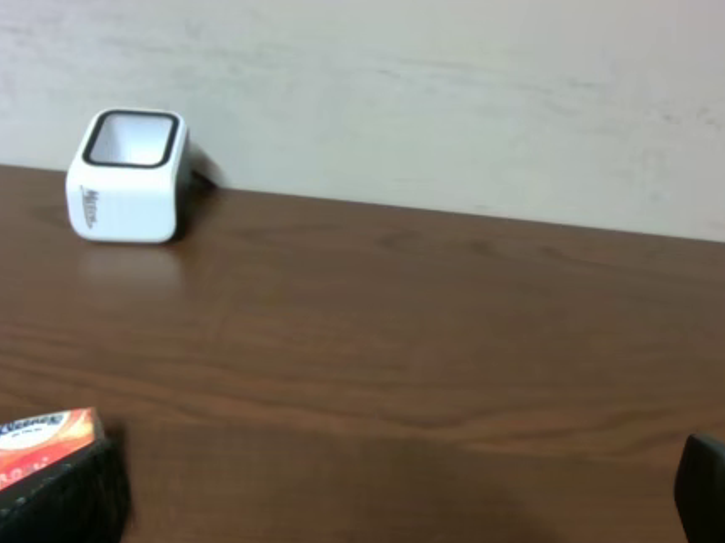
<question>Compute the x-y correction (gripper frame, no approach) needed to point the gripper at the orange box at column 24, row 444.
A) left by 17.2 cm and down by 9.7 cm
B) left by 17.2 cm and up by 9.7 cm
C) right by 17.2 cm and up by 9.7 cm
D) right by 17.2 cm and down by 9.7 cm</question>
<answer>A)</answer>
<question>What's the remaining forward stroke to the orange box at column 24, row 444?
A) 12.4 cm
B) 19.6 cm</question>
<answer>A)</answer>
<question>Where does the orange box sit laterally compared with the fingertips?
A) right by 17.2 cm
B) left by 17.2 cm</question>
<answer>B)</answer>
